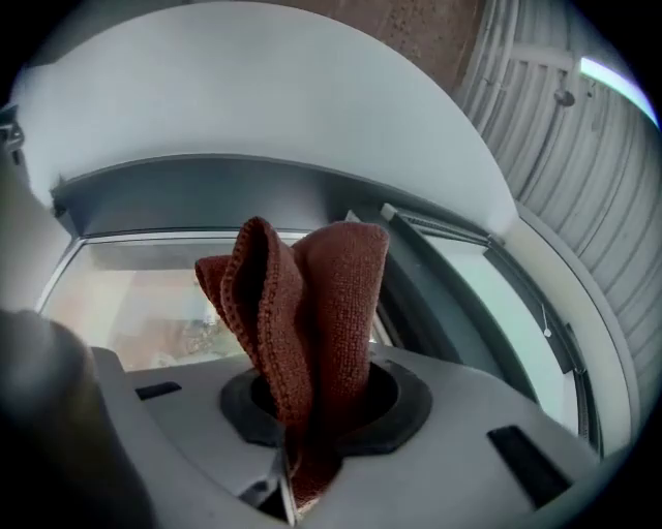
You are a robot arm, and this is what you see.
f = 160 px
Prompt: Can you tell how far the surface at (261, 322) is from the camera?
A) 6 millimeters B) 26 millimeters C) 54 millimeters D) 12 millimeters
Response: C

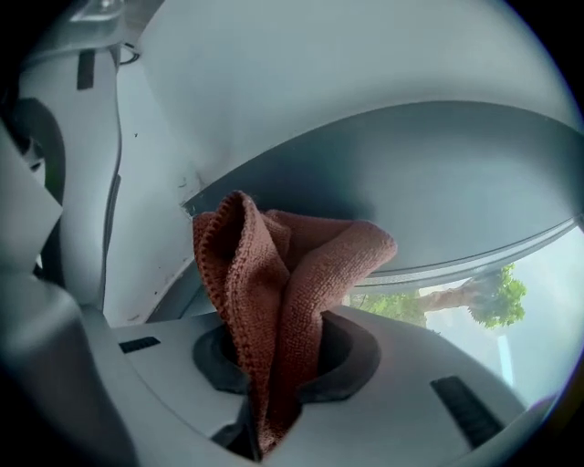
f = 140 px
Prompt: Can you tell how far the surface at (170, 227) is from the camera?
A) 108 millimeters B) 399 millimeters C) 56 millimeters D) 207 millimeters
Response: A

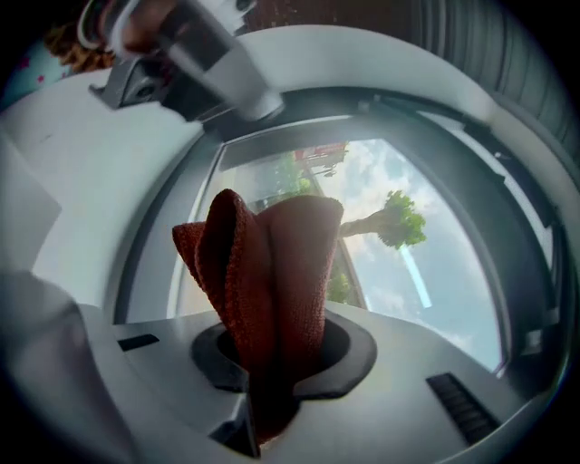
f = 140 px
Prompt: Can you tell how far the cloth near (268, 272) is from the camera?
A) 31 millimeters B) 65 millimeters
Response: B

